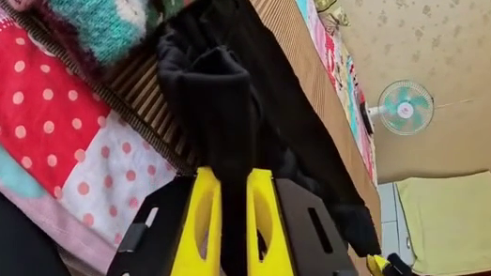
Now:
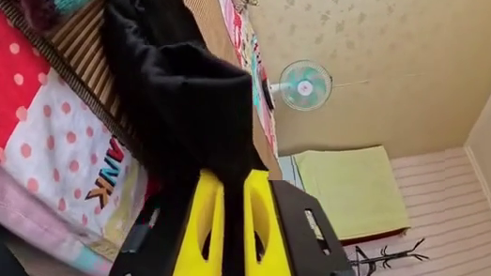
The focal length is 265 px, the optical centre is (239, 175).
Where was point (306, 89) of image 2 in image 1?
[407, 111]
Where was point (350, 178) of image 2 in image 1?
[455, 209]
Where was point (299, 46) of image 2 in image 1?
[397, 66]
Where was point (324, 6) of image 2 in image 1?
[417, 21]
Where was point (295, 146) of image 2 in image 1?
[397, 173]
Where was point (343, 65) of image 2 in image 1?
[444, 83]
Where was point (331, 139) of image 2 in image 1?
[436, 165]
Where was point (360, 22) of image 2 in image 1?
[456, 35]
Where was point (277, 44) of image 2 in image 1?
[373, 65]
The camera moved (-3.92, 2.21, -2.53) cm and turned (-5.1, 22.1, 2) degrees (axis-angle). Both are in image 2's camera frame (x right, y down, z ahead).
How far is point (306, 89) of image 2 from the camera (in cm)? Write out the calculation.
Match in image 1: (407, 111)
Lens distortion: too large to triangulate
Depth ≈ 221.0 cm
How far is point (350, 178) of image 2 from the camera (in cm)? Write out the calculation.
Match in image 1: (455, 209)
Lens distortion: too large to triangulate
Depth ≈ 323.6 cm
